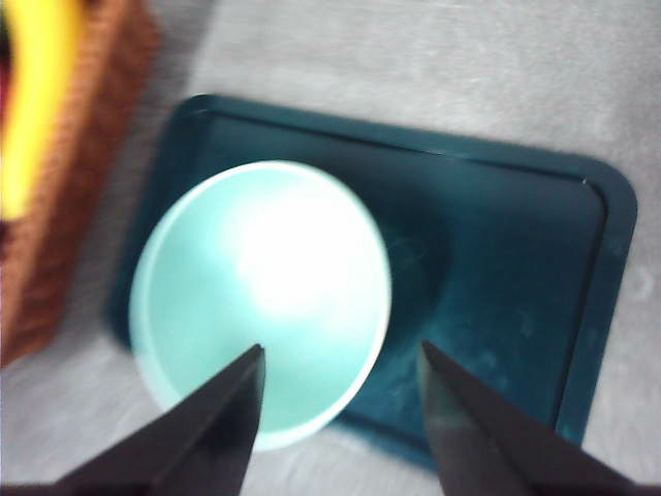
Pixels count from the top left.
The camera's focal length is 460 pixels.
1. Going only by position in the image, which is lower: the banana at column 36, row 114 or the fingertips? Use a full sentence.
In the image, the fingertips appear lower than the banana at column 36, row 114.
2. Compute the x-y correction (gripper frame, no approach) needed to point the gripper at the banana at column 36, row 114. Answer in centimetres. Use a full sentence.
The in-plane displacement from the gripper axis to the banana at column 36, row 114 amounts to 17.7 centimetres left and 4.6 centimetres up.
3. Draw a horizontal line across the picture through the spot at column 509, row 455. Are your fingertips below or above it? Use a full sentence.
In the picture, the fingertips are above the spot at column 509, row 455.
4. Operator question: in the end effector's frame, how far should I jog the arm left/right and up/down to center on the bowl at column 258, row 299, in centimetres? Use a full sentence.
To center the bowl at column 258, row 299 on the tool axis, the gripper moves 4.6 centimetres left and 5.0 centimetres down.
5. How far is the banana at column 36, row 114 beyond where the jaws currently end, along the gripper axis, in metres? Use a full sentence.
The forward distance from the fingertips along the tool axis to the banana at column 36, row 114 is 0.178 metres.
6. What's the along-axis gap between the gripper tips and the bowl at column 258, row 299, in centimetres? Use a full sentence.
Ignoring sideways offset, the bowl at column 258, row 299 is ahead of the fingertips along the gripper's axis by 12.9 centimetres.
